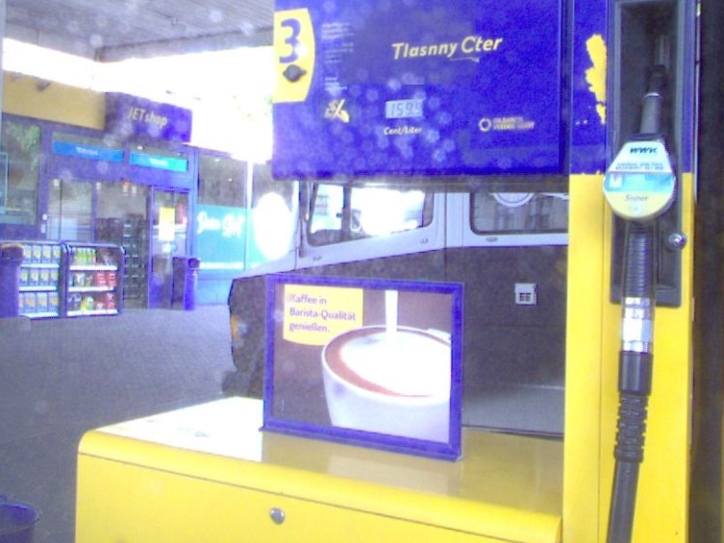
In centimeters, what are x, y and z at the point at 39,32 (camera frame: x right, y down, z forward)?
(-557, -397, 1559)

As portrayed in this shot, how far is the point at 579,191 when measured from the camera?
4.07 ft

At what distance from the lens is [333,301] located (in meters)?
6.06

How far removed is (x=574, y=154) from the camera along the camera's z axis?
1.22 m

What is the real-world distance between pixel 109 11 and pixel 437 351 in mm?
10283

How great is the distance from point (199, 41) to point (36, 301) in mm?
5372

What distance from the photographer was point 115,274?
14.8 meters

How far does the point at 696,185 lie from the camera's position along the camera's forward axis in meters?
1.10

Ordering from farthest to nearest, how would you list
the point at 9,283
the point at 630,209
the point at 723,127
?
the point at 9,283 > the point at 630,209 > the point at 723,127

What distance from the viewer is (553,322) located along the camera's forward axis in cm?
542

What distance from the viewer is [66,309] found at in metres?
13.8

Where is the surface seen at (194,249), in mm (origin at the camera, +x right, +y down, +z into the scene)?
(-3141, -408, 17386)

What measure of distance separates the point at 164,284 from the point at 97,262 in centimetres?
232

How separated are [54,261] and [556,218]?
1311 cm

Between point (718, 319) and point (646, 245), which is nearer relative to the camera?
point (646, 245)

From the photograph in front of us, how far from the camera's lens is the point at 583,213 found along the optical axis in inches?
58.2

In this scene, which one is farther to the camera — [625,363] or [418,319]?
[418,319]

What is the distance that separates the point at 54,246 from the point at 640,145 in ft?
43.8

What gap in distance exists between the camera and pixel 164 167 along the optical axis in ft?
54.2

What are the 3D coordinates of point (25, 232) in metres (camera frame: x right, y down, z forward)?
(-5.05, -0.57, 13.66)

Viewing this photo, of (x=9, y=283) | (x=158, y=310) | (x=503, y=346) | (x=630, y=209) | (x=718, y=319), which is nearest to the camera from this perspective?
(x=630, y=209)

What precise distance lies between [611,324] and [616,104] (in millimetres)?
4106

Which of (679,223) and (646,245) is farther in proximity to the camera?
(646,245)
